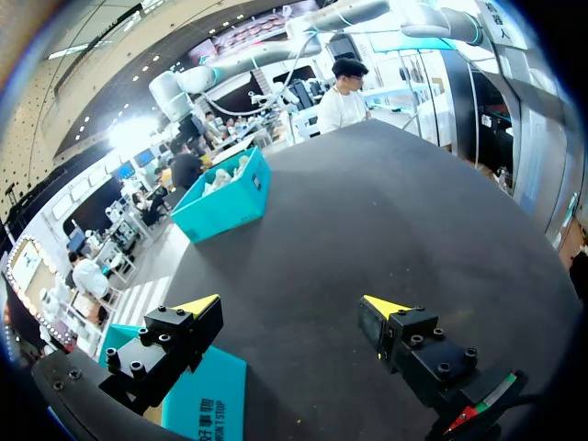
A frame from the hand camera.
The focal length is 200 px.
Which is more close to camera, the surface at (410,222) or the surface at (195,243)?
the surface at (410,222)
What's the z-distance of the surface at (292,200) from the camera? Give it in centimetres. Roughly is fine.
58 centimetres
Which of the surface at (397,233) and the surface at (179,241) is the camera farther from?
the surface at (179,241)
